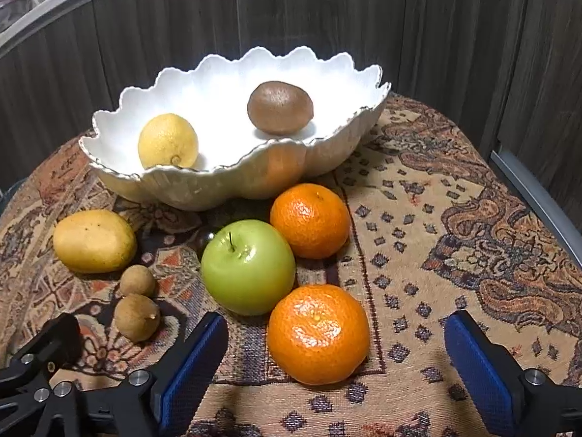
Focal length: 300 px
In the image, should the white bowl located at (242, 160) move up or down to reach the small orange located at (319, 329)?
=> down
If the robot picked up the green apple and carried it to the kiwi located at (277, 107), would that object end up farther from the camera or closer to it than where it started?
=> farther
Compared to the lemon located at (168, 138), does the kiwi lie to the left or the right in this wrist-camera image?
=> right
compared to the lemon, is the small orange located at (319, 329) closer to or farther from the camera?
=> closer
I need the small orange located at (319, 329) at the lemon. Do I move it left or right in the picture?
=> left
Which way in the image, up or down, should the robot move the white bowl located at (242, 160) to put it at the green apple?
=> down
